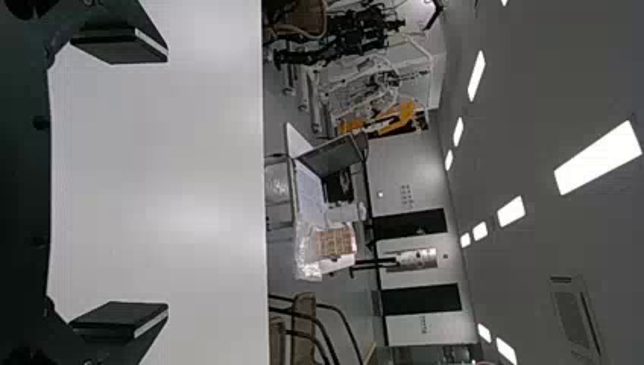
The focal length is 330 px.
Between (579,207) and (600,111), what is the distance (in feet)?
3.204

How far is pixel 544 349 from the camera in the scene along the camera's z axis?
4.489 meters

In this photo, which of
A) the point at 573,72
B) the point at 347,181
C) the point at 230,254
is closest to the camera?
the point at 230,254

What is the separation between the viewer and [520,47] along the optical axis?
3950mm

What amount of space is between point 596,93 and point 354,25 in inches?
84.65

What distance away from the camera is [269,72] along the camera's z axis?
339.9cm

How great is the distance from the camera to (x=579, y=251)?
10.674 ft

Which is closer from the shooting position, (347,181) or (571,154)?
(347,181)

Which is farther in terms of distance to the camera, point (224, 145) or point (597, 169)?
point (597, 169)

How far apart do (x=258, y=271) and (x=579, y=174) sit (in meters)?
3.393

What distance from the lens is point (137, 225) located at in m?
0.339

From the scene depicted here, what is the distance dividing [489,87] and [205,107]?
5.669 meters

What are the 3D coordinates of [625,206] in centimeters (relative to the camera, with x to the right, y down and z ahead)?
(227.6, 19.2, 250.1)

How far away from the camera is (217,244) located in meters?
0.481

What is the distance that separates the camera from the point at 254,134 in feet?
2.202

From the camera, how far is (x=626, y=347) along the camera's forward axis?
2748 mm

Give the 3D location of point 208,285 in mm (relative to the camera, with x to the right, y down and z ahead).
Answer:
(-160, 140, 443)

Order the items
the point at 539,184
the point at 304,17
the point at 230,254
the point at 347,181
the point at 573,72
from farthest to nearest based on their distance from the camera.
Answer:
1. the point at 539,184
2. the point at 573,72
3. the point at 304,17
4. the point at 347,181
5. the point at 230,254

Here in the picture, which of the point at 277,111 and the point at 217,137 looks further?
the point at 277,111

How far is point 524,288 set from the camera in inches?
195.89

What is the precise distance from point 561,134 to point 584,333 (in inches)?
80.84

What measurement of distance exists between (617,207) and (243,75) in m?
3.168

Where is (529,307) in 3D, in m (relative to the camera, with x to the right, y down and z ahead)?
(3.024, 1.901, 4.894)
